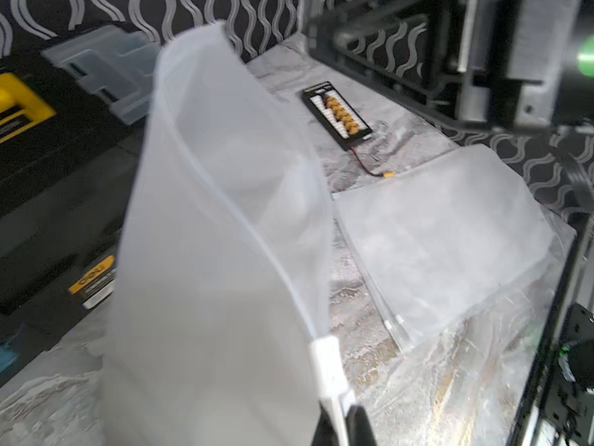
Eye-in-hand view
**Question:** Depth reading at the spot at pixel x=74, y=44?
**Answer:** Measured from the camera, the spot at pixel x=74, y=44 is 41.2 centimeters away.

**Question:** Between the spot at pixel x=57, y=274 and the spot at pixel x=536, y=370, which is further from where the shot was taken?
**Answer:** Between the spot at pixel x=536, y=370 and the spot at pixel x=57, y=274, the more distant from the lens is the spot at pixel x=536, y=370.

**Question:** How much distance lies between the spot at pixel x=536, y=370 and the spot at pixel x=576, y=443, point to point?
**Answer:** The distance from the spot at pixel x=536, y=370 to the spot at pixel x=576, y=443 is 9.4 centimeters.

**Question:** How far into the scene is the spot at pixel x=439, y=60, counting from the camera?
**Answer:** The range from the camera to the spot at pixel x=439, y=60 is 13.9 centimeters.

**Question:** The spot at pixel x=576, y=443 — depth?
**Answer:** From the lens, the spot at pixel x=576, y=443 is about 39.7 centimeters away.

